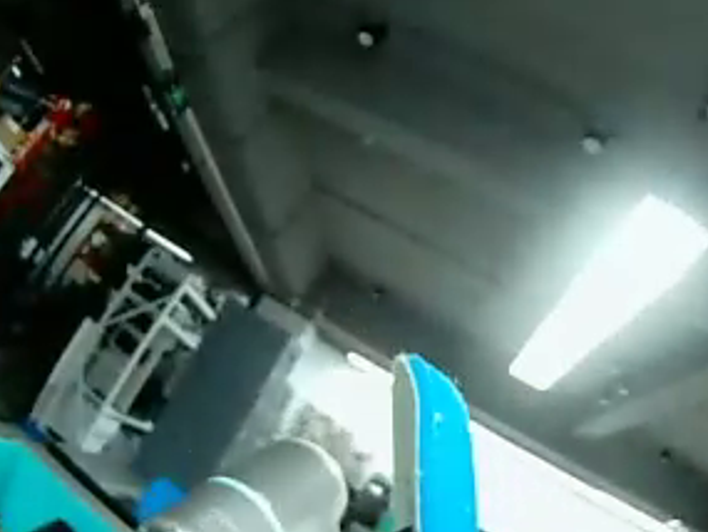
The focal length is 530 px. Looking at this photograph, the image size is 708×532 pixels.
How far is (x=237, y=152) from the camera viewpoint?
139.66 inches

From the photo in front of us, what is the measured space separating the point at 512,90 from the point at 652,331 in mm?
1792

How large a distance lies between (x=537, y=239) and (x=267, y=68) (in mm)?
2051

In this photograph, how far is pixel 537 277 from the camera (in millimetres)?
3377

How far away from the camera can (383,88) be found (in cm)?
294.5

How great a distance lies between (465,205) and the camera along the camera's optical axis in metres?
3.271

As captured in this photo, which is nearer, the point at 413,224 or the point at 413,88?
the point at 413,88

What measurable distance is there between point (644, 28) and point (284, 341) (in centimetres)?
185.2

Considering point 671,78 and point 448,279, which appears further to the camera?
point 448,279

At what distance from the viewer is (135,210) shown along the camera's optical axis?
4.360 meters

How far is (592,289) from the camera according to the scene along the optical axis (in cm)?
242.4

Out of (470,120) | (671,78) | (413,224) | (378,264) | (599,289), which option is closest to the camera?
(671,78)

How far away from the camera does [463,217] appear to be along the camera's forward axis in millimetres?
3397

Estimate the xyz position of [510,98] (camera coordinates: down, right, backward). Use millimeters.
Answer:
(-848, 737, -2428)

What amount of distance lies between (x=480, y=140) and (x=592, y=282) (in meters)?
0.990

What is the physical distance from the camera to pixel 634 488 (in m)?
4.040

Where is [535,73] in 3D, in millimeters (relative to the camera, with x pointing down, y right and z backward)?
(-916, 794, -2219)

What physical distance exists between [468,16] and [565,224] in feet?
4.390

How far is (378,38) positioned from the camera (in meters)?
2.636

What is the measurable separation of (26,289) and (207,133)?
1.940m

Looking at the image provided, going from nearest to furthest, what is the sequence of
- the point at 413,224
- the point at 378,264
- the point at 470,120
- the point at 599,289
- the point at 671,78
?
the point at 671,78, the point at 599,289, the point at 470,120, the point at 413,224, the point at 378,264

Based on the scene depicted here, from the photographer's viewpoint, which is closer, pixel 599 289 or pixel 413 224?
pixel 599 289

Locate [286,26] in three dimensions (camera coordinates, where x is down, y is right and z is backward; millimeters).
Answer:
(-1473, -453, -2980)
